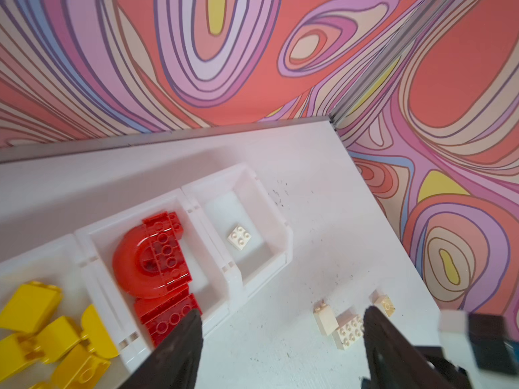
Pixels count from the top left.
The axial distance from the jaws to the studs-up white brick @ (239, 236) is 10 inches.
The axial distance from the jaws to the white lego @ (323, 312) is 8 inches.
Horizontally, the studs-up white brick @ (239, 236) is offset from the gripper to the left.
